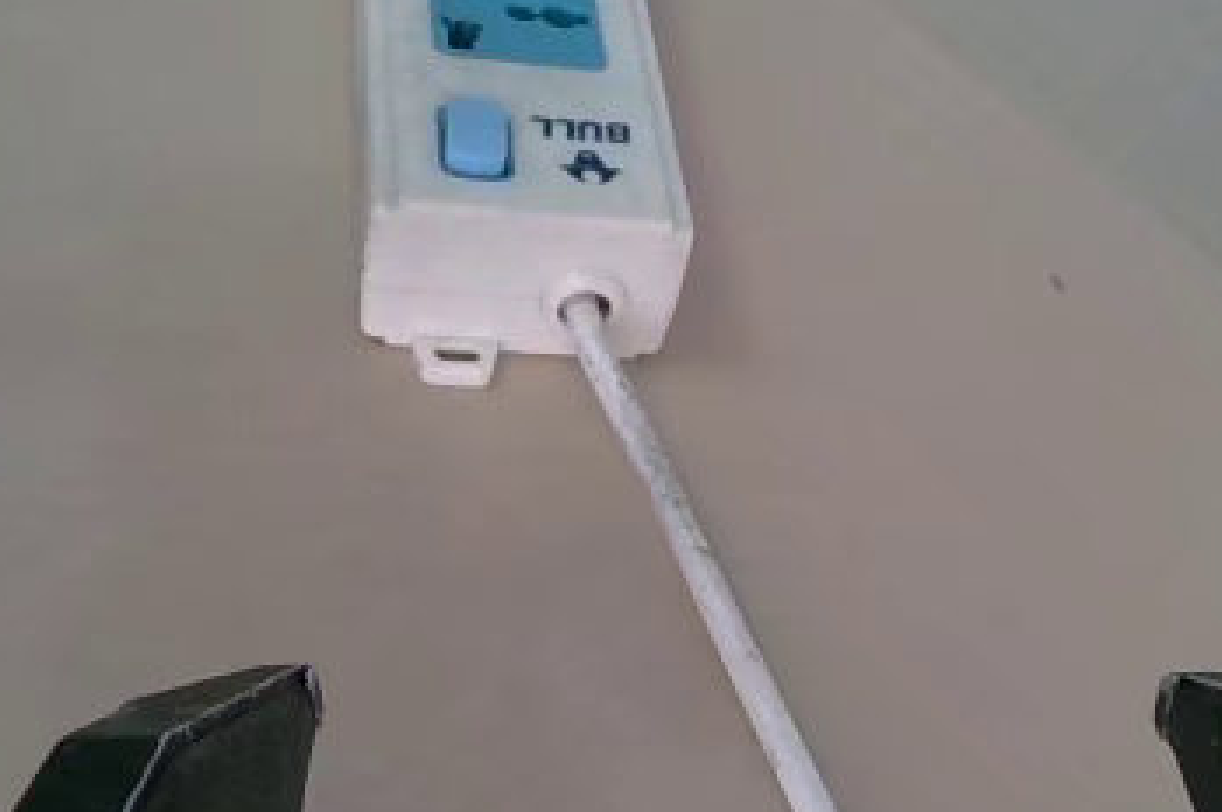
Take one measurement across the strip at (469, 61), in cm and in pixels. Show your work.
Real size ≈ 5.7 cm
Edges: (359, 63), (657, 60)
Apparent size = √((657 − 359)² + (63 − 60)²) = 298 px
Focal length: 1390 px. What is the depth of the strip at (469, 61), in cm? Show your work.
Depth = focal length × real size ÷ apparent size = 1390 × 5.7 ÷ 298 = 26.6 cm
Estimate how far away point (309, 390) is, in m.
0.25
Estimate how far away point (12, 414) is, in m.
0.23
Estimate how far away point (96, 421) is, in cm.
23.6
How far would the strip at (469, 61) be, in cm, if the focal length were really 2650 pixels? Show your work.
Depth = focal length × real size ÷ apparent size = 2650 × 5.7 ÷ 298 = 50.7 cm
